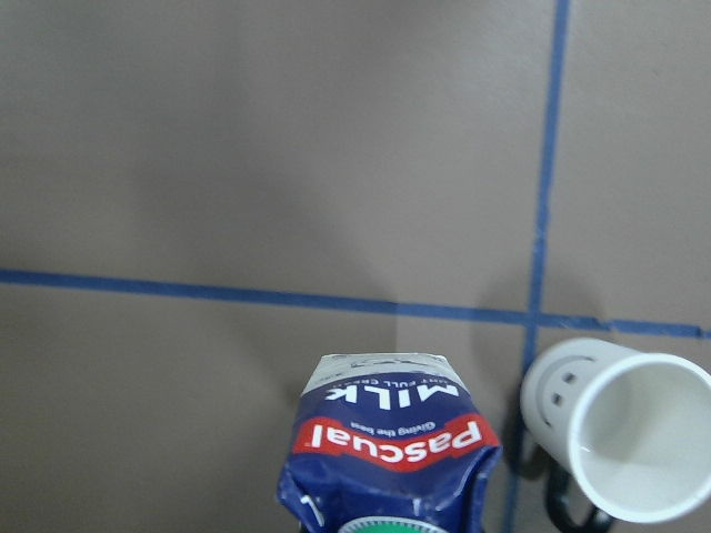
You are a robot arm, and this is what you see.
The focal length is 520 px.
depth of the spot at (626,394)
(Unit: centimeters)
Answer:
36.2
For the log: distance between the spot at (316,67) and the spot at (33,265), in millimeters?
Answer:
236
